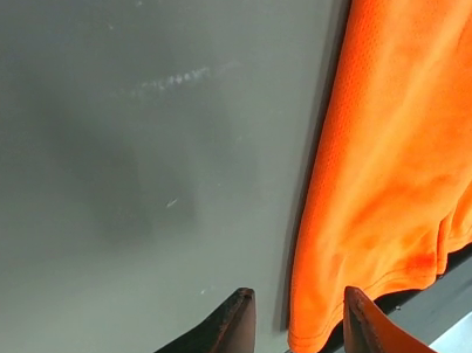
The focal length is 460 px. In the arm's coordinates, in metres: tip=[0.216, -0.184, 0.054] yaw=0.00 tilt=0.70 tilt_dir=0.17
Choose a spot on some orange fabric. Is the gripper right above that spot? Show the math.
Orange fabric: pixel (467, 52)
Where the gripper would land: (223, 227)
Error right in the image ≈ 0.122 m
Error up in the image ≈ 0.039 m
Image right, in the arm's axes = (cos(yaw), sin(yaw)) = (cos(0.00), sin(0.00)) = (1.000, 0.000)
Image up, in the arm's axes = (-sin(yaw), cos(yaw)) = (0.000, 1.000)
Move = error right * image right + error up * image up = 0.122 * (1.000, 0.000) + 0.039 * (0.000, 1.000) = (0.122, 0.039) m
Target = tip + move = (0.216, -0.184) + (0.122, 0.039) = (0.338, -0.145) m
Distance to move = sqrt(0.122^2 + 0.039^2) = 0.128 m
Lined up (within 0.02 m)? 0.128 >= 0.02, so no
